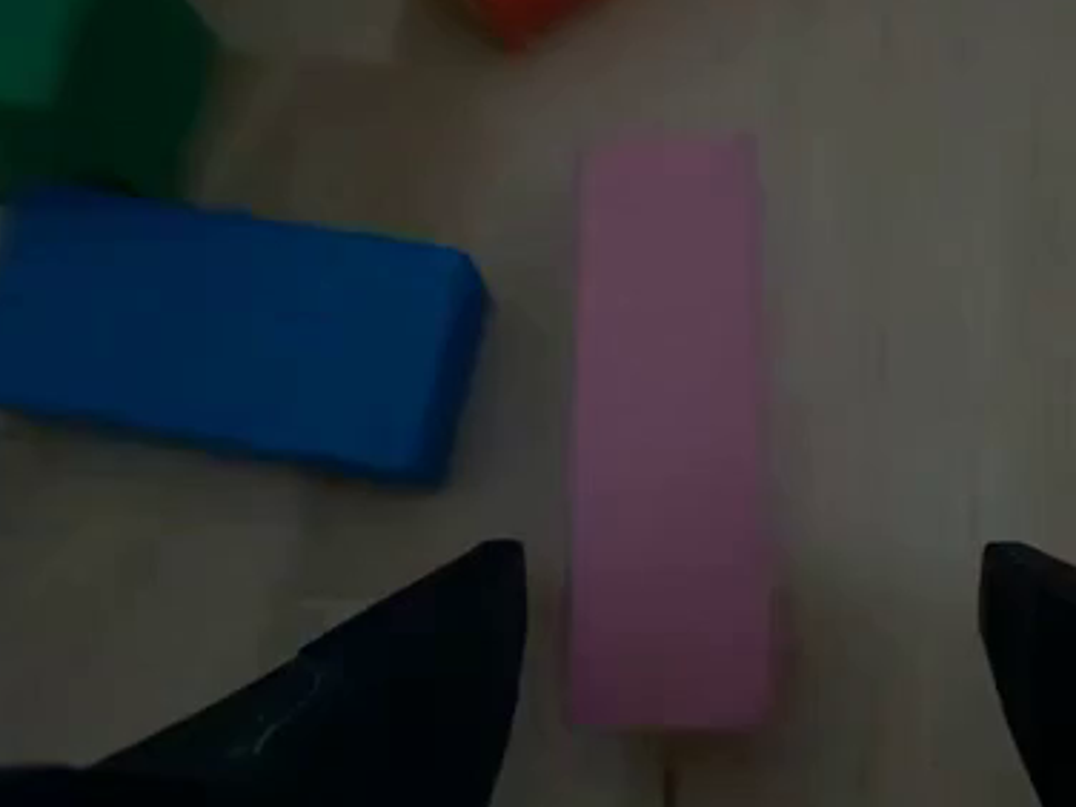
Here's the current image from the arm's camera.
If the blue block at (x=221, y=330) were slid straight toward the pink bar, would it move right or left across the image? right
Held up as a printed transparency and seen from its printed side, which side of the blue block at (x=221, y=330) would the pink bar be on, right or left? right
